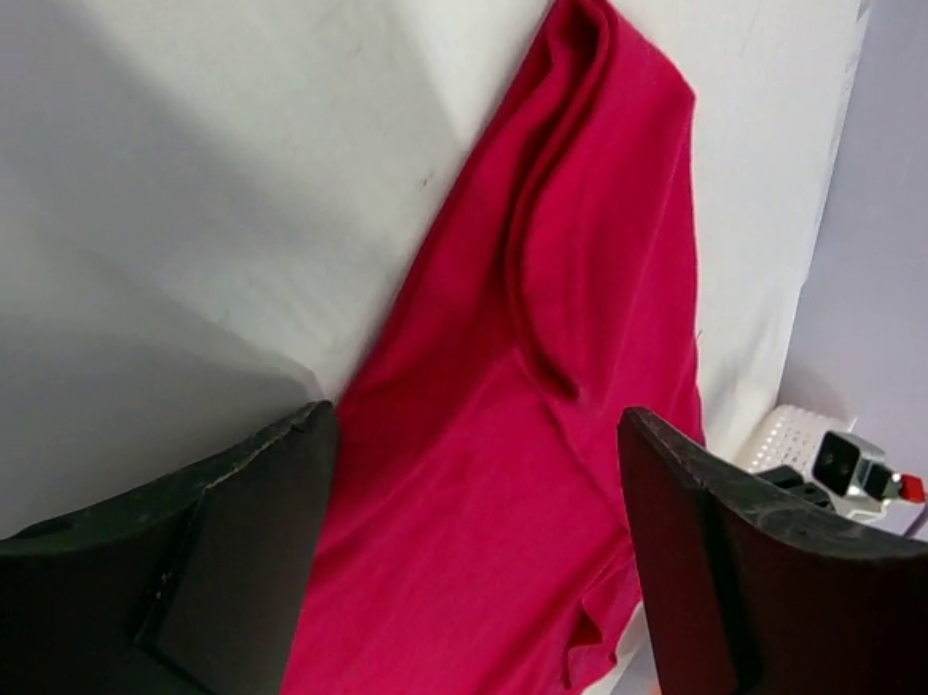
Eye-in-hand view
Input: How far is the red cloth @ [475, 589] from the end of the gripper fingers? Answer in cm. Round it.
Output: It's 16 centimetres.
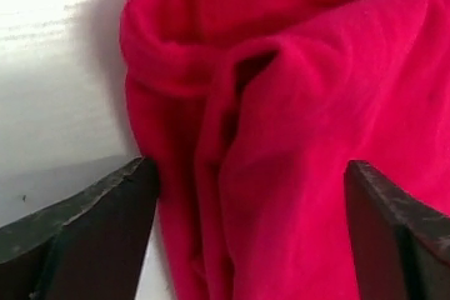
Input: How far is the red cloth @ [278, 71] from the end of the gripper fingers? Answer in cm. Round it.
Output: It's 4 centimetres.
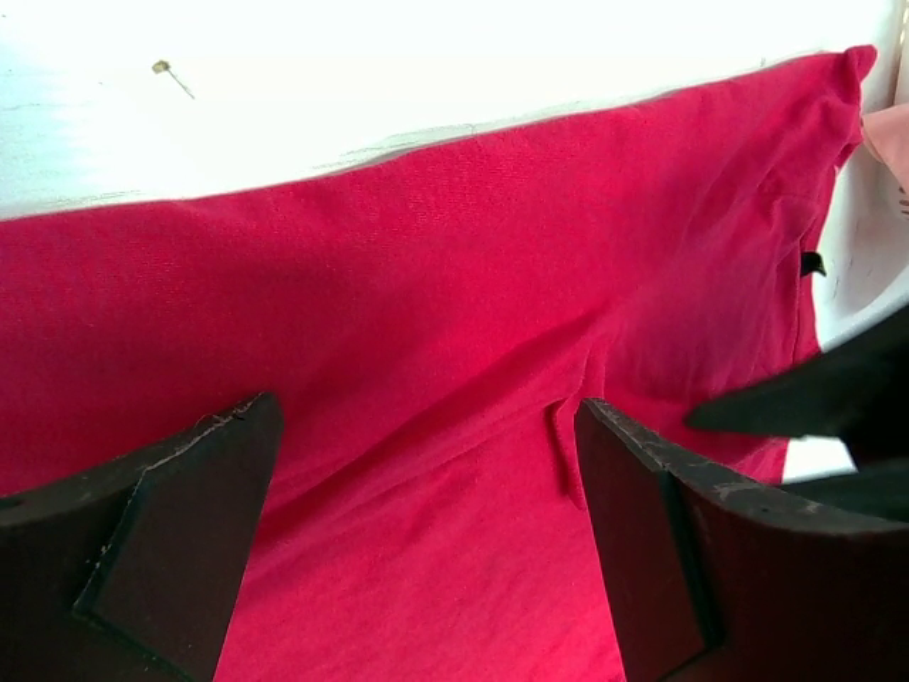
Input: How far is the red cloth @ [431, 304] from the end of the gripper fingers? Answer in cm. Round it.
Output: It's 4 centimetres.
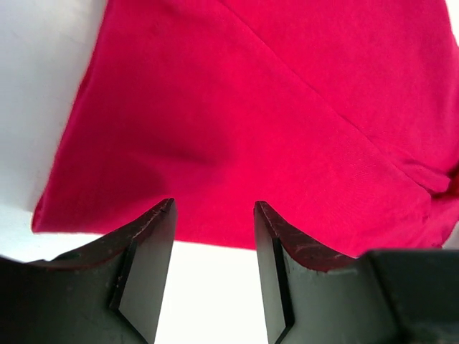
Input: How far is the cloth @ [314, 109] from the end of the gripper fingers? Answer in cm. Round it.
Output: It's 9 centimetres.
